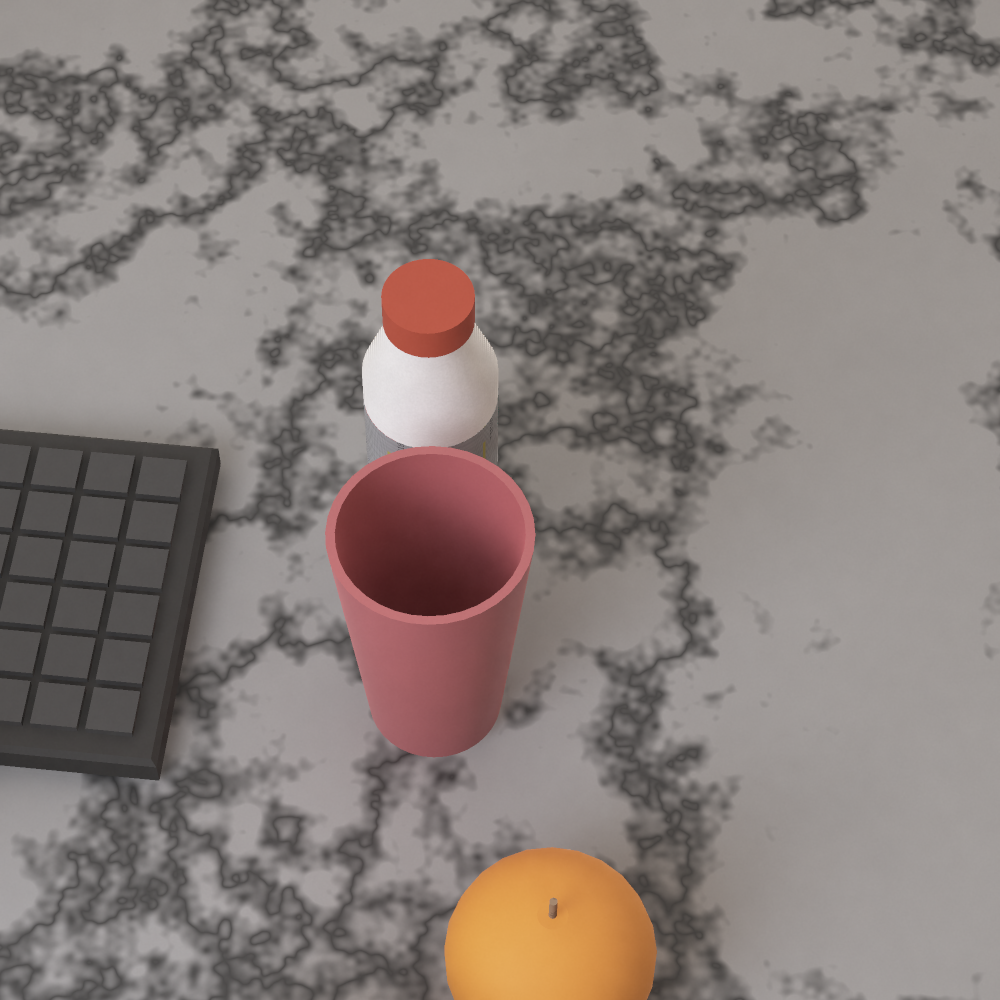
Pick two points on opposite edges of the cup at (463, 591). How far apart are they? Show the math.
Physical span: about 6.2 cm
Endpoints: (347, 624), (528, 574)
Span in pixels = sqrt((528 - 347)^2 + (624 - 574)^2) = 188 px
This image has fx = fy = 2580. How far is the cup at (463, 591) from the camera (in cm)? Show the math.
Depth = focal length * physical span / span in pixels = 2580 * 6.2 / 188 = 85.1 cm
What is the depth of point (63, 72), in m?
1.052
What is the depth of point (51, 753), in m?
0.870
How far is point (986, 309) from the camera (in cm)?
99.0
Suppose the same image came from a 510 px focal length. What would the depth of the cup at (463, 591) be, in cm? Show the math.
Depth = focal length * physical span / span in pixels = 510 * 6.2 / 188 = 16.8 cm
